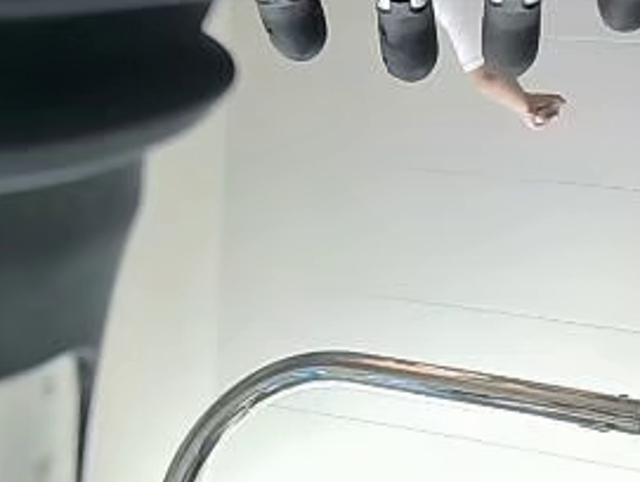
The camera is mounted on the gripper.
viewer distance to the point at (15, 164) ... 59 mm
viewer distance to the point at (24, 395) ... 71 mm
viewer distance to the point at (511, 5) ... 168 mm
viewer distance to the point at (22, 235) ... 63 mm
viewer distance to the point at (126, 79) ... 63 mm
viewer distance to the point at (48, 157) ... 60 mm
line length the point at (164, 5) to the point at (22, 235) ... 21 mm
